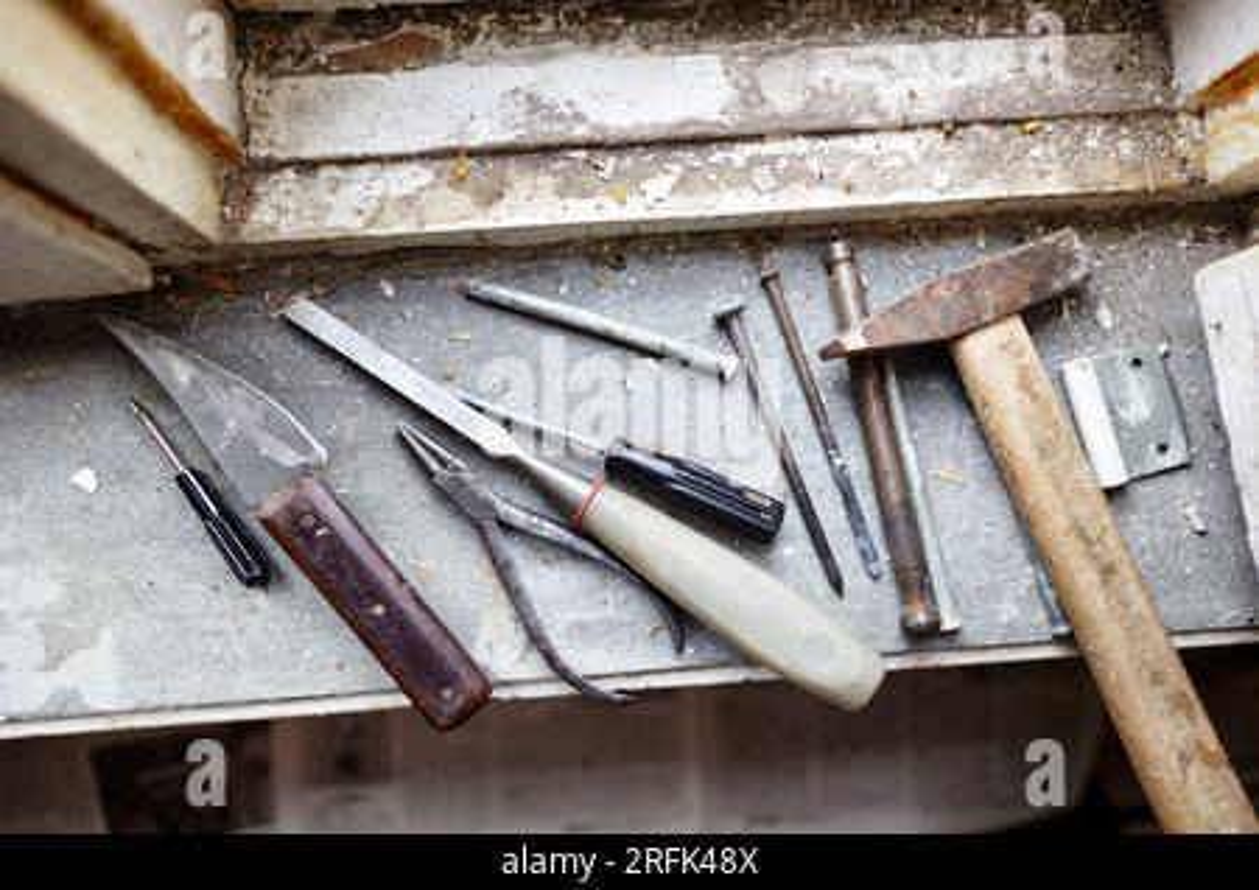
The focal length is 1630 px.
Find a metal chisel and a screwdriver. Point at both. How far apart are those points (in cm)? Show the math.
Metal chisel: at (647, 541), depth ≈ 60.1 cm
Screwdriver: at (664, 477), depth ≈ 61.1 cm
Offset across the image ≈ 2.4 cm
Depth offset = 61.1 − 60.1 = 1.0 cm
Distance = √(offset across the image² + depth offset²) = √(2.4² + 1.0²) = 2.6 cm
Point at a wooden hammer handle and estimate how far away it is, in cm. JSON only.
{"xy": [1098, 586], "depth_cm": 60.1}
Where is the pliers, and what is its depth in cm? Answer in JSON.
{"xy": [502, 552], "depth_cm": 61.9}
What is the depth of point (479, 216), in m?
0.615
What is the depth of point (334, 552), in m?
0.599
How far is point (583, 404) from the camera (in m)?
0.634
